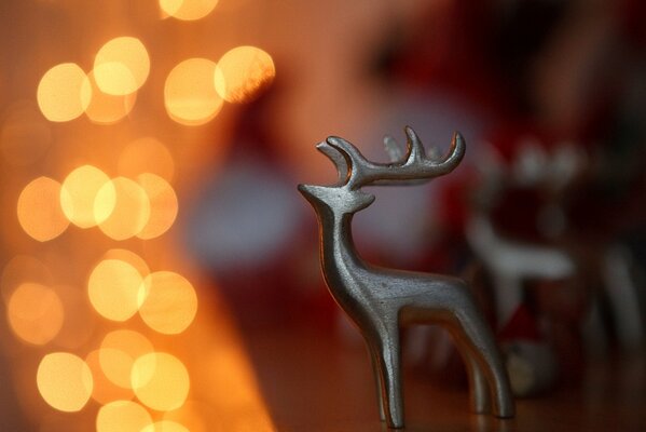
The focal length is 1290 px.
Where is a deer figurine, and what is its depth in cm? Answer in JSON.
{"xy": [400, 286], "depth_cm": 41.6}
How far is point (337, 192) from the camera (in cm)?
41.1
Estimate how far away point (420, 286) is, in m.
0.419
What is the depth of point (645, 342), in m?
0.623
